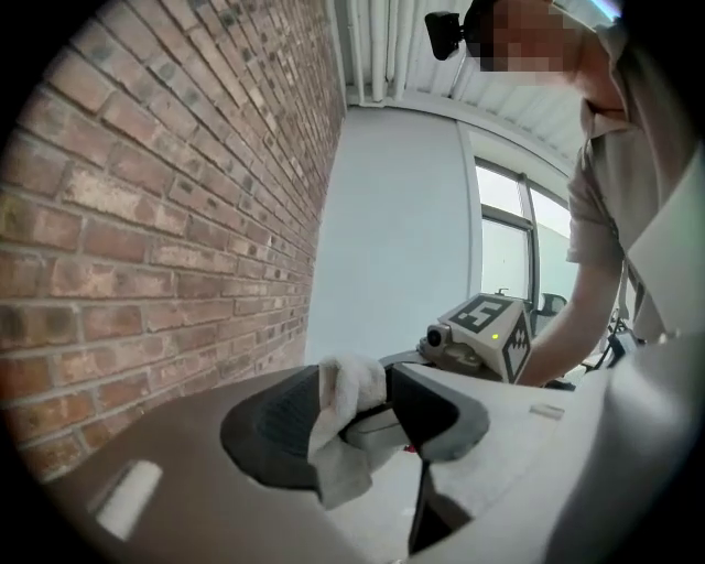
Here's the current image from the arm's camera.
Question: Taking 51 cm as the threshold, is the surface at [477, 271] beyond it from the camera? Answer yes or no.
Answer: yes

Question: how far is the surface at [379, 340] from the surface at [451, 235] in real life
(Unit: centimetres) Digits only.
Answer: 86.1

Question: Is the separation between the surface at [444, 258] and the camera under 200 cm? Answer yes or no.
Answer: yes

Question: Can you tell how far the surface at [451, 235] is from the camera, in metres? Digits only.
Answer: 1.019

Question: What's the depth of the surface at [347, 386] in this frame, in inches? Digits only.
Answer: 3.9

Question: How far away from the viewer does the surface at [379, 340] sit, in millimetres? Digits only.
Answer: 1033

